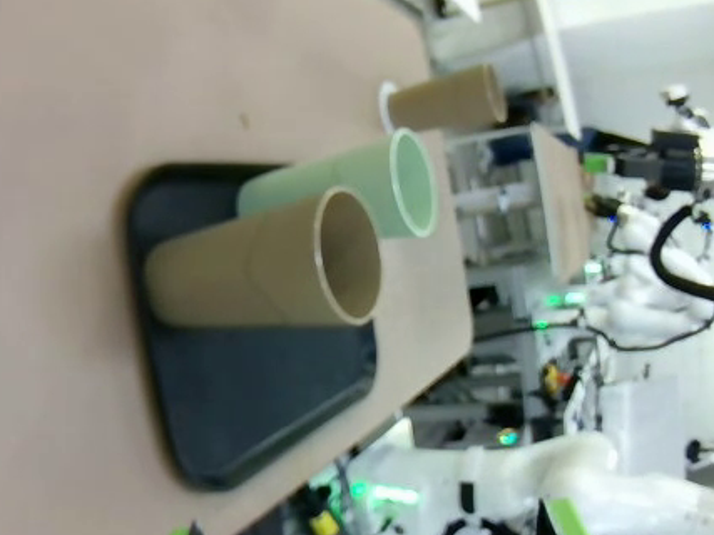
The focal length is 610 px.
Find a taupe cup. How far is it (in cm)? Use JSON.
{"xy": [298, 263], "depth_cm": 35.0}
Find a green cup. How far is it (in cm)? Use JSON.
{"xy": [387, 171], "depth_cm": 44.7}
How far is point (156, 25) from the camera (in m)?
0.461
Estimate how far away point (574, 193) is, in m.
2.605
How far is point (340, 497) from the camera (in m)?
0.905
